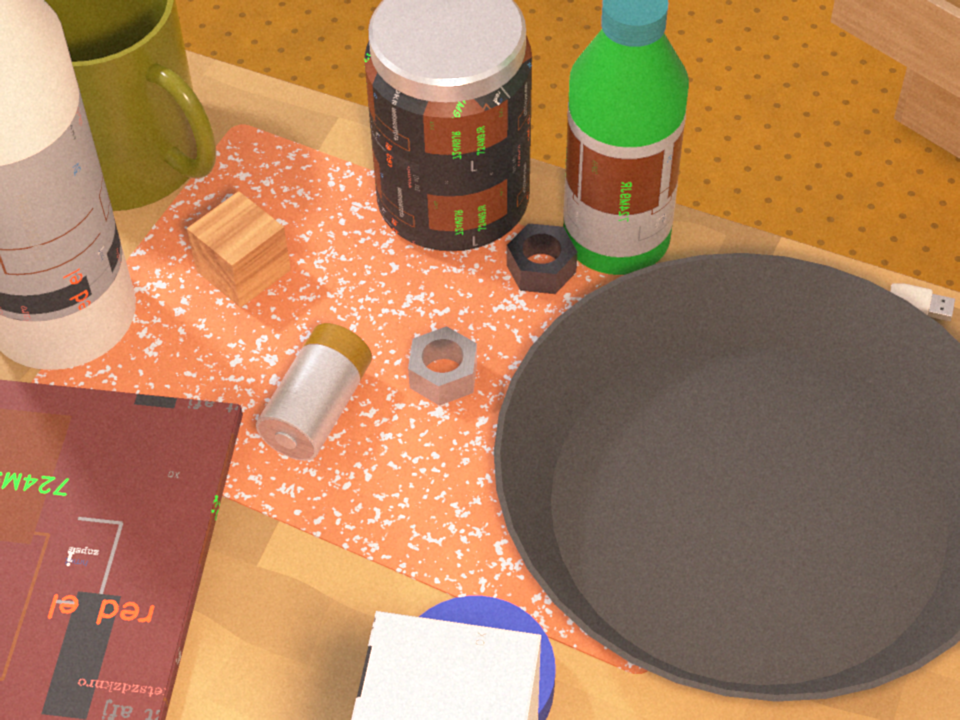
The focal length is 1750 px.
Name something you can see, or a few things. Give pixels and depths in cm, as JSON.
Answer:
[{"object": "USB stick", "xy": [926, 300], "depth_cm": 89.1}, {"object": "nut", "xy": [545, 245], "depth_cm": 91.6}]

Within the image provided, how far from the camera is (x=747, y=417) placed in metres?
0.855

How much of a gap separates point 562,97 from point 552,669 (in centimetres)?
161.8

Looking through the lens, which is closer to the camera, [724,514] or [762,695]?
[762,695]

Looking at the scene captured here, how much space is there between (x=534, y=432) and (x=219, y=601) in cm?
16.6

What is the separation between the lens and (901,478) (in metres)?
0.833

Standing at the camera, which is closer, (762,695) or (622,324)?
(762,695)

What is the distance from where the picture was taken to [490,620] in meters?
0.776

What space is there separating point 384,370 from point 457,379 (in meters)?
0.045

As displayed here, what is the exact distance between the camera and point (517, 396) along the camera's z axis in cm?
81.8

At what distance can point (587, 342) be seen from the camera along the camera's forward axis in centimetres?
85.2

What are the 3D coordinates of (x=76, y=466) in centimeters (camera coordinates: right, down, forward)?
(-19.3, 5.1, 83.6)

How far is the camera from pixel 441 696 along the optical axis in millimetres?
559

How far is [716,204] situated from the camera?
2.192 meters

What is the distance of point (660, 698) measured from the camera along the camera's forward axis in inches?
30.47

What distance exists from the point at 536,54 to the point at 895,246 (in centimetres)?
55.1

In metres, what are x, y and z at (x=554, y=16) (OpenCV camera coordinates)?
(0.102, -0.470, 2.396)

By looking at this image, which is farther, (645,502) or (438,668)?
(645,502)
